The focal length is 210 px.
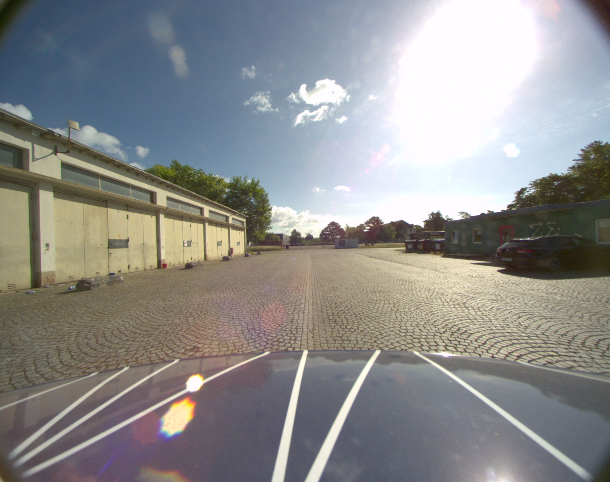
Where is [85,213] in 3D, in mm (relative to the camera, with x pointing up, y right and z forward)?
(1271, -9544, 9244)

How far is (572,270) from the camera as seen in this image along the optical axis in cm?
849

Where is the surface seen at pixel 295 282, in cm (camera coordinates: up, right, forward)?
(-166, -47, 913)

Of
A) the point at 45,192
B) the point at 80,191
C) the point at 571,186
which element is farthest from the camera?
the point at 571,186

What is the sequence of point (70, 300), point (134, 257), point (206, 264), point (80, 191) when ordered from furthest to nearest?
point (206, 264) > point (134, 257) > point (80, 191) > point (70, 300)

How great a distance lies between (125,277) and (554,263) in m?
19.4

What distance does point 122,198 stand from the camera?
440 inches

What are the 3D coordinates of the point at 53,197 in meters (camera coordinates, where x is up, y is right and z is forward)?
(1.72, -9.58, 8.11)

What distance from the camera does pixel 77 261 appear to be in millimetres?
8881

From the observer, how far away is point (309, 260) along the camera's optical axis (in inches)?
826

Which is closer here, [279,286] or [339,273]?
[279,286]

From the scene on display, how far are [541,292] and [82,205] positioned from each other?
1730cm

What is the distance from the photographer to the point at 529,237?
42.9 feet

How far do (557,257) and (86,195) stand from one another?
19493mm

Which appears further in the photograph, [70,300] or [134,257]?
[134,257]

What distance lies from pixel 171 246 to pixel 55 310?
991cm

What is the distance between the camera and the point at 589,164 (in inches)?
1104

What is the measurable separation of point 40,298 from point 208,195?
1050 inches

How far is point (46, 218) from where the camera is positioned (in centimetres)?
776

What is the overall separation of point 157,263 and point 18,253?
251 inches

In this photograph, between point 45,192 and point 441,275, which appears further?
point 441,275

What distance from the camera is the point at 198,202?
1833 cm

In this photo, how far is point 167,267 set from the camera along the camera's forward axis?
14.4 metres
